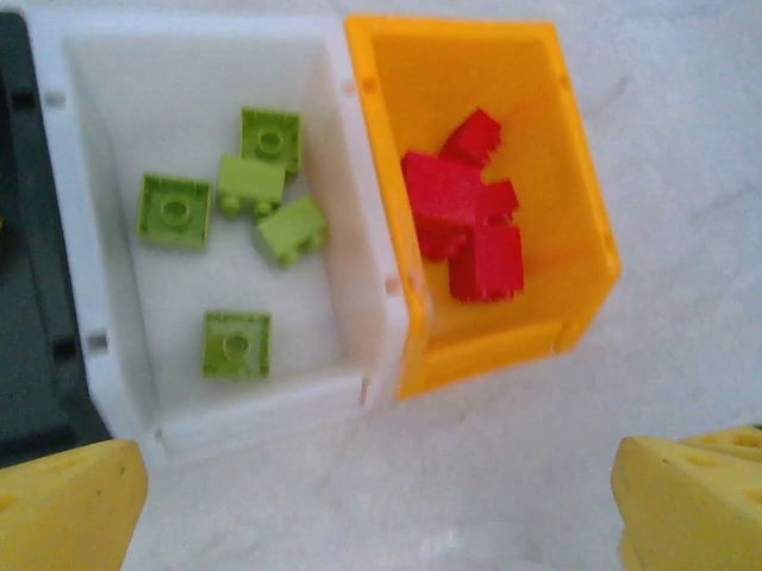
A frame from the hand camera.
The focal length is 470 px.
Within the frame, could more equal-width items be lined up side by side to the right of the square lime brick at pixel (175, 205) than to its left?
yes

In pixel coordinates with the origin at the top-left and y increasing downward, which has the smaller y value: the square lime brick at pixel (175, 205) or the lime green lego at pixel (236, 338)?
the square lime brick

